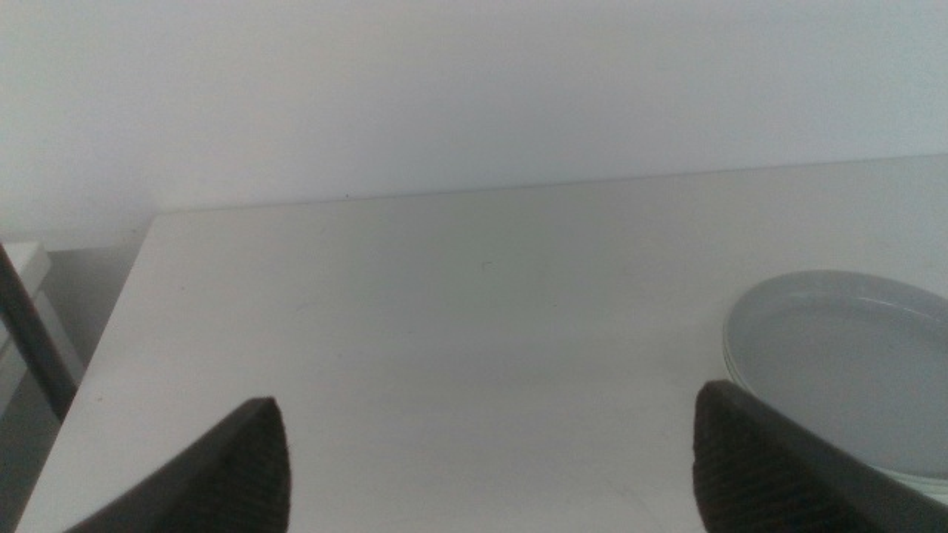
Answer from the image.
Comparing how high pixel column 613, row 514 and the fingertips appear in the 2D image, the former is lower.
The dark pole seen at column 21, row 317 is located 401 mm from the end effector's fingertips.
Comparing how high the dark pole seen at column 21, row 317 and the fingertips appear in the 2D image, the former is higher.
